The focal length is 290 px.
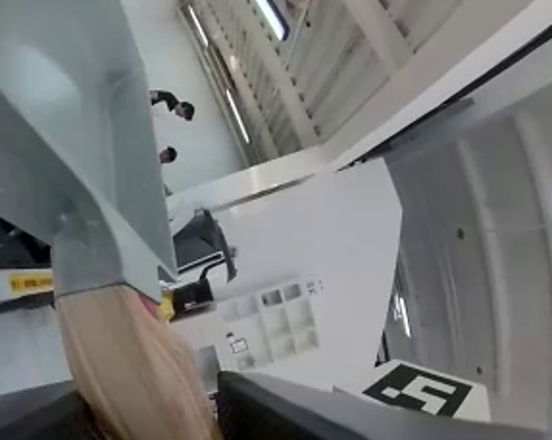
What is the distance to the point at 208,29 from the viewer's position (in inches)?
203.37

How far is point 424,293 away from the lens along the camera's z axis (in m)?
7.618

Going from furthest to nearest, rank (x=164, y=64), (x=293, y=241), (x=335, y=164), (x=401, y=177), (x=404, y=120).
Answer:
(x=401, y=177), (x=164, y=64), (x=293, y=241), (x=335, y=164), (x=404, y=120)

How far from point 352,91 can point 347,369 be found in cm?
353.2

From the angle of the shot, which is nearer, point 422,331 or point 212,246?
point 212,246

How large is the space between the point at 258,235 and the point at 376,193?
71.86 inches

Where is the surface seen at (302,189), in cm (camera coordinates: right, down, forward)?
(36.3, -41.0, 404.5)

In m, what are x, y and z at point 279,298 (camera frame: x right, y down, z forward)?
(0.077, 1.011, 3.781)

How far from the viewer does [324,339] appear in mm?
3934

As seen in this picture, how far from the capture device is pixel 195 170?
534.5 cm

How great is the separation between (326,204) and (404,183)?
3.800m

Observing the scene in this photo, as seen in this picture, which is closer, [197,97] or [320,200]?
[320,200]

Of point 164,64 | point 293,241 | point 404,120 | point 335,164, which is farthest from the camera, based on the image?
point 164,64

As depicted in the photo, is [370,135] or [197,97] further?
[197,97]

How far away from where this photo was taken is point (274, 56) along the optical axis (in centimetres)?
378.3

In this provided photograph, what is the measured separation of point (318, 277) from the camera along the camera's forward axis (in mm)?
3967

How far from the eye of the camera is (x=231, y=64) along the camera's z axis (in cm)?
512.8

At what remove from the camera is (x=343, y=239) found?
4.123 meters

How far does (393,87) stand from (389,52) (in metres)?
0.241

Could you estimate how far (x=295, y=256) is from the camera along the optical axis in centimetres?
390.7

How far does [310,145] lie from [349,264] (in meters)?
1.655

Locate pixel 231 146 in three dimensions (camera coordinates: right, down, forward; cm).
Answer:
(-80.0, -141.6, 554.6)

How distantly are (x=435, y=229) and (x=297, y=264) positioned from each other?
413.7 centimetres
